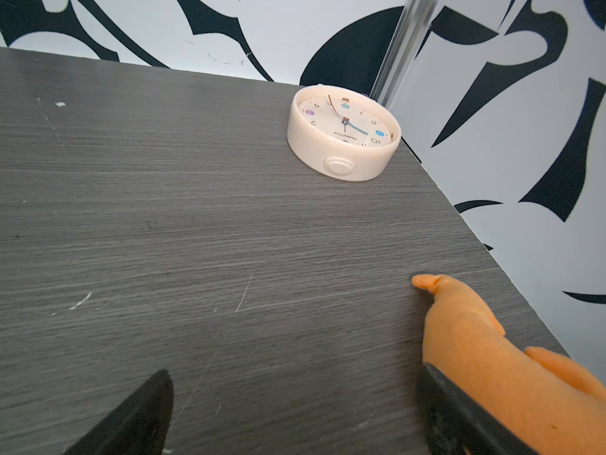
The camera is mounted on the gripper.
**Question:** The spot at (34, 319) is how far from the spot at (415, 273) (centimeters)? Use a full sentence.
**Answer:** The spot at (34, 319) lies at a distance from the spot at (415, 273) of about 25.5 centimeters.

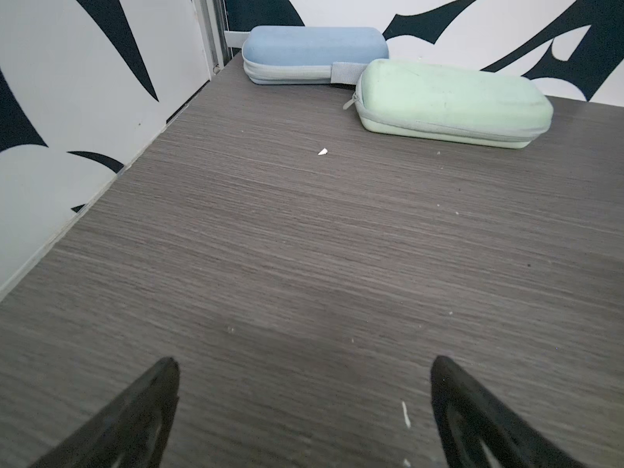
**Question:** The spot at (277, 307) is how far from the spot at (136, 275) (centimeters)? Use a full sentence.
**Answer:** The spot at (277, 307) lies at a distance from the spot at (136, 275) of about 9.3 centimeters.

